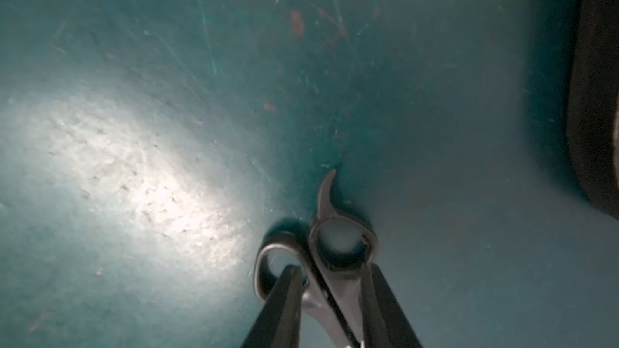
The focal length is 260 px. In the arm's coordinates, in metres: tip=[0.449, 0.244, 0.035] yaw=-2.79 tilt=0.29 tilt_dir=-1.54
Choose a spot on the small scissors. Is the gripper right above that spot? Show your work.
Small scissors: at (331, 296)
Spot straight below the gripper: (316, 260)
Offset right in the image ≈ 0.007 m
Offset up in the image ≈ -0.016 m
Image right, in the arm's axes = (cos(yaw), sin(yaw)) = (cos(-2.79), sin(-2.79)) = (-0.939, -0.344)
Image up, in the arm's axes = (-sin(yaw), cos(yaw)) = (0.344, -0.939)
Move = offset right × image right + offset up × image up = 0.007 × (-0.939, -0.344) + (-0.016) × (0.344, -0.939) = (-0.012, 0.013) m
New position = tip + move = (0.449, 0.244) + (-0.012, 0.013) = (0.437, 0.257) m
Length of the move = √((-0.012)² + 0.013²) = 0.018 m
Lined up (within 0.02 m)? 0.018 < 0.02, so yes
